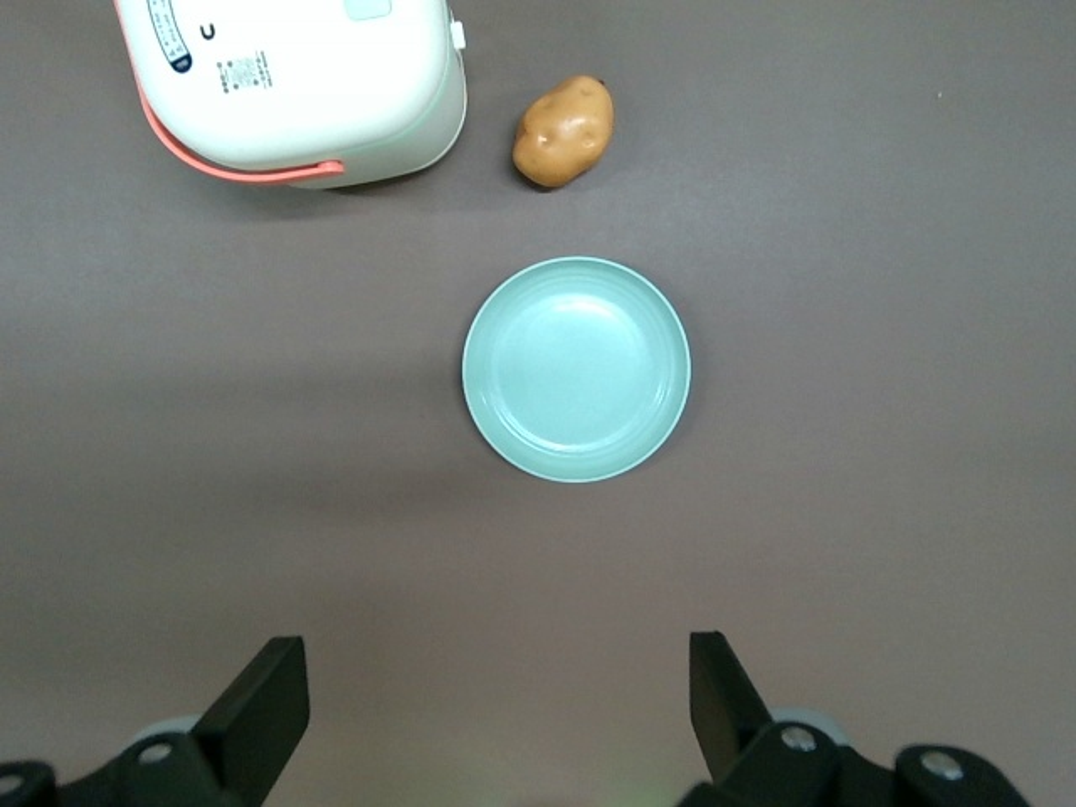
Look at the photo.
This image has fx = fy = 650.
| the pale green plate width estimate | 20.1 cm |
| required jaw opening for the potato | 6.4 cm |
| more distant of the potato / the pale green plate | the pale green plate |
